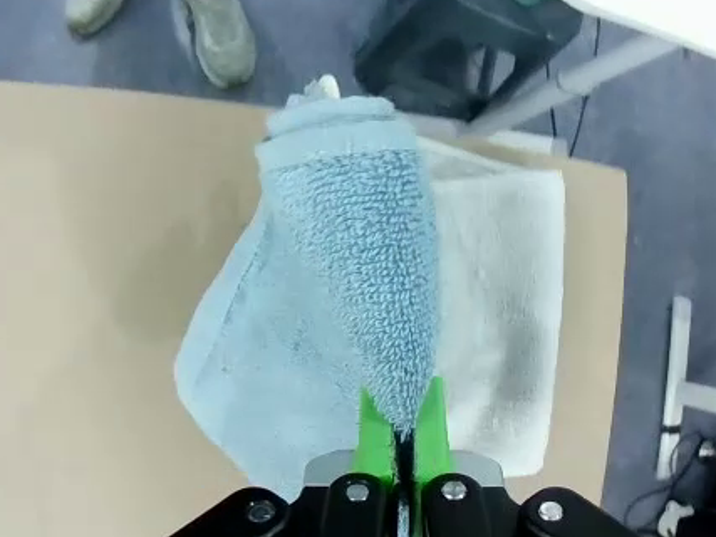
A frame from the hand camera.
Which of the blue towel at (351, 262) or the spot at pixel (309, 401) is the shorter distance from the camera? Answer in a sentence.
The blue towel at (351, 262) sits closer.

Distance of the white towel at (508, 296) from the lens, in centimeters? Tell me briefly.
35.9 centimeters, roughly.

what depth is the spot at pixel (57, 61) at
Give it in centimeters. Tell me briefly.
Depth: 113.3 centimeters.

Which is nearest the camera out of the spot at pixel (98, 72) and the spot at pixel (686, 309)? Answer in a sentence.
That would be the spot at pixel (98, 72).

